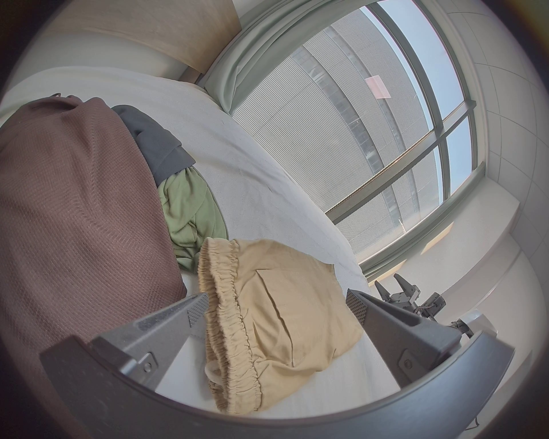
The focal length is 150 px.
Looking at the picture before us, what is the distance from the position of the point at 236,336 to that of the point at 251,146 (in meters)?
0.758

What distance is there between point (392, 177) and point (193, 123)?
155.6cm

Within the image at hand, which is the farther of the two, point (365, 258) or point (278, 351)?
point (365, 258)

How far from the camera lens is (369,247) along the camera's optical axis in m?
1.783

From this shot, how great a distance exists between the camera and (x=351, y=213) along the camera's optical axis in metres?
1.393

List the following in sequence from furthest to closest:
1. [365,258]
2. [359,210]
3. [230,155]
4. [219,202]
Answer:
[365,258]
[359,210]
[230,155]
[219,202]

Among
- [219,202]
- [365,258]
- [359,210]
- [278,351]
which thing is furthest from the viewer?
[365,258]

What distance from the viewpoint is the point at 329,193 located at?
4.532 ft

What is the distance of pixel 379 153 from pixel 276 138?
96.6 cm

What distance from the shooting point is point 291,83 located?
0.803 m

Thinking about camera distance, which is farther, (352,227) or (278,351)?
(352,227)

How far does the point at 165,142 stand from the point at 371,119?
4.756 feet

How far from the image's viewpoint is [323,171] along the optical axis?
4.063ft

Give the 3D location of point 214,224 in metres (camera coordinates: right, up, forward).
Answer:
(-0.075, -0.006, 0.177)

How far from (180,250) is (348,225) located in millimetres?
1650

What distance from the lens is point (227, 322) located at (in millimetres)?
100

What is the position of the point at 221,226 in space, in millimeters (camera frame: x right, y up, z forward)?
(-70, -9, 190)

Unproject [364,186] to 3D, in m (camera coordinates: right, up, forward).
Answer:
(0.895, 0.331, 1.319)

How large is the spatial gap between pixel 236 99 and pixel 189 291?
42.47 inches

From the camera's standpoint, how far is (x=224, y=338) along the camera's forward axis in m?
0.090

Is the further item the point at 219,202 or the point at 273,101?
the point at 273,101

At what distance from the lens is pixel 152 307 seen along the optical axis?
0.271 feet

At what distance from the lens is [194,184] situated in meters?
0.178
